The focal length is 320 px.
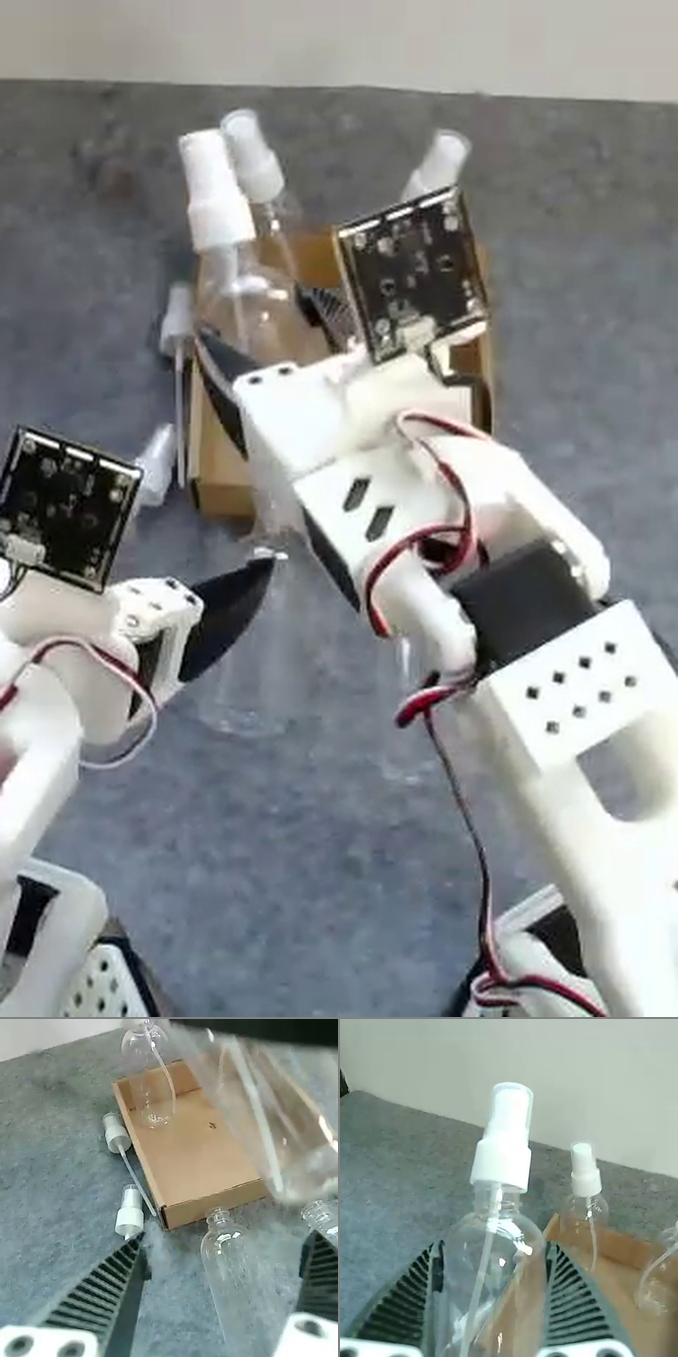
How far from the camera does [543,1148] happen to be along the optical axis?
47.7cm

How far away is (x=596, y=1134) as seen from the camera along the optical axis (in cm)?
43.2

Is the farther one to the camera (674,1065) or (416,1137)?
(416,1137)

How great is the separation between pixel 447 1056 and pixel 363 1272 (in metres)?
0.329

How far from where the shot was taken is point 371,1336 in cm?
7.7

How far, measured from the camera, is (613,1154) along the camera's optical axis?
0.438 meters

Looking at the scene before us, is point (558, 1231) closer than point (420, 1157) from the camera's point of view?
Yes

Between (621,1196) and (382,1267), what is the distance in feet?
0.958

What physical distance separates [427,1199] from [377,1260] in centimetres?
10.0

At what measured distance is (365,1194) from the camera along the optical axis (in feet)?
1.429

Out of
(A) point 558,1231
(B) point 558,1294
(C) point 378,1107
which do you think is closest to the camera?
(B) point 558,1294

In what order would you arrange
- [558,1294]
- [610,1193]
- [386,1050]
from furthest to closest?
[386,1050] > [610,1193] > [558,1294]

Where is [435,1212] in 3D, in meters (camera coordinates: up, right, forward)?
(-0.031, -0.092, 0.401)

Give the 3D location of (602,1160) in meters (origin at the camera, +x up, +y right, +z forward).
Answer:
(0.039, 0.131, 0.449)

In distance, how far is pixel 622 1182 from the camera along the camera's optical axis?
1.358ft

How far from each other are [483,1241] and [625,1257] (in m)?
0.244

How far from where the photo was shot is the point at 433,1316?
0.286ft

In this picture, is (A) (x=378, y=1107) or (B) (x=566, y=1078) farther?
(A) (x=378, y=1107)

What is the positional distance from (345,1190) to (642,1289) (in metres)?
0.390

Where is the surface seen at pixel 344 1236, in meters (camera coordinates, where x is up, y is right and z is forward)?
(-0.058, -0.199, 0.385)

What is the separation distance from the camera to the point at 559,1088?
1.379ft

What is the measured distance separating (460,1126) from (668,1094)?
0.316 metres

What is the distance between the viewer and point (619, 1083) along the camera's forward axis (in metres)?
0.378
